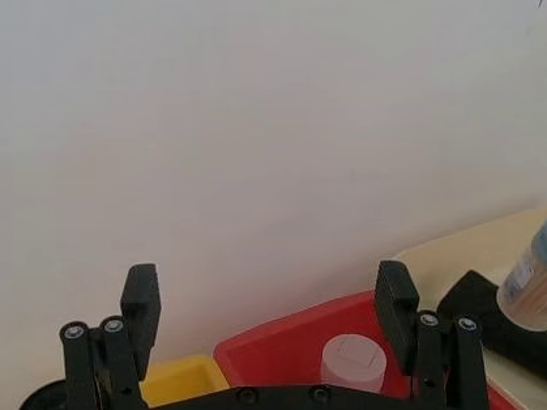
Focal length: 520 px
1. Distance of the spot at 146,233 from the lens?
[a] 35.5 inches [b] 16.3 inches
b
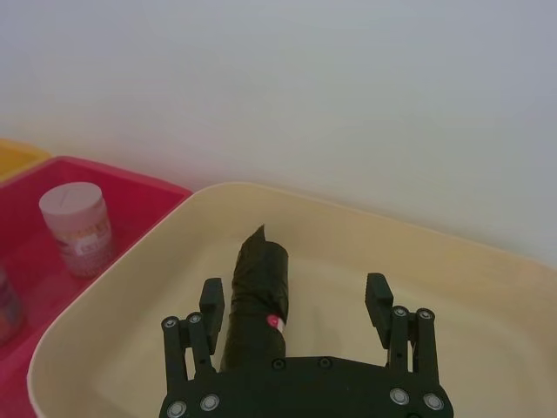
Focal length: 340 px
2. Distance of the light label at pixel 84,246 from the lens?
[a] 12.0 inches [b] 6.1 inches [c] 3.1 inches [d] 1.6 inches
a
